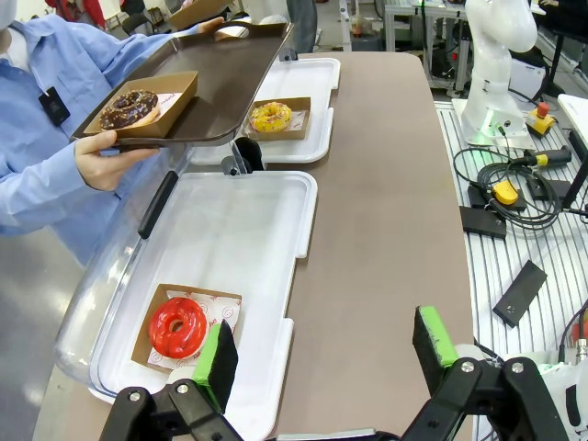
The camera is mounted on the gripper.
What is the depth value of point (430, 300)? -> About 45.4 cm from the camera.
depth of point (265, 251) -> That's 51.9 cm.
What's the as-the-crow-flies distance from point (265, 251) to point (82, 344)? -> Approximately 30.1 cm.
Does point (82, 344) appear deeper in the image than point (356, 92)? Reply YES or NO. -> NO
Which is at less depth: point (122, 128) or point (91, 211)? -> Looks like point (122, 128).
What's the depth to point (95, 152)? -> Close to 38.8 cm.
